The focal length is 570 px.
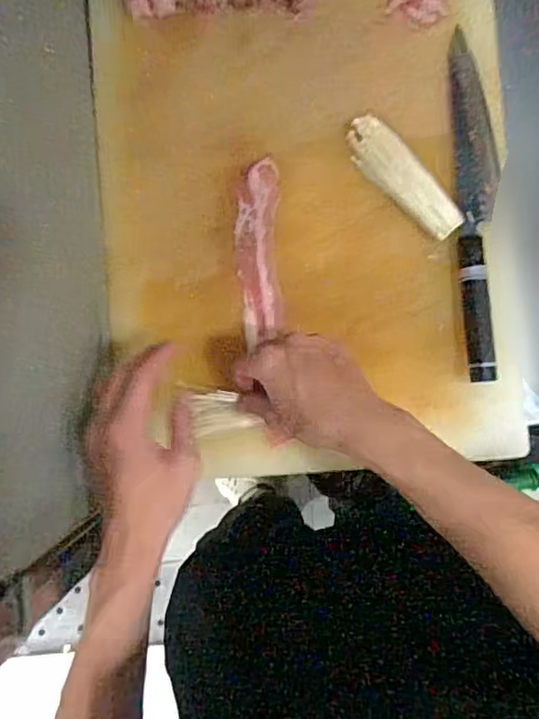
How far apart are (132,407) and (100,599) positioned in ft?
0.441

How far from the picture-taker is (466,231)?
54.2 cm

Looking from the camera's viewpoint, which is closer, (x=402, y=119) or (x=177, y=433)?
(x=177, y=433)

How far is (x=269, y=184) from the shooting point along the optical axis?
1.807 feet

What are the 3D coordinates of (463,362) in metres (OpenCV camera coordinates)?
(0.184, 0.003, 0.538)

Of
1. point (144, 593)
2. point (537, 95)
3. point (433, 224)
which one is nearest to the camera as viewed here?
point (144, 593)

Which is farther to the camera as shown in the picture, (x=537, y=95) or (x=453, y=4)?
(x=537, y=95)

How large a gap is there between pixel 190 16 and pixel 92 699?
0.586 m

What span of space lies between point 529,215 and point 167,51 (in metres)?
0.564

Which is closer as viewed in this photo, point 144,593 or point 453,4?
point 144,593

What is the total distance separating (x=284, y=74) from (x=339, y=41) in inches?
2.48

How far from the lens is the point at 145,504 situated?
0.415 meters

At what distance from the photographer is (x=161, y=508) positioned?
422mm

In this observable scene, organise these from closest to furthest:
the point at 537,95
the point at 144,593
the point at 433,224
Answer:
the point at 144,593 → the point at 433,224 → the point at 537,95

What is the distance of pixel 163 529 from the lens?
1.381 ft

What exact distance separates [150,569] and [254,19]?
0.514m

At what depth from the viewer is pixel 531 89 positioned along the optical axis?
2.552 feet

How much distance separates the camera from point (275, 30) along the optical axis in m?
0.562

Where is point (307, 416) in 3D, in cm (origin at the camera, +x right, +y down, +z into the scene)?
(2.8, 4.2, 41.9)

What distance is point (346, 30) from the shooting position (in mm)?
565

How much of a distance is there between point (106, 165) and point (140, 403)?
268 mm

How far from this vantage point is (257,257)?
55.3 cm

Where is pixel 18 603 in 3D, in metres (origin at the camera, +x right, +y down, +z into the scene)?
(-0.150, 0.146, 0.338)
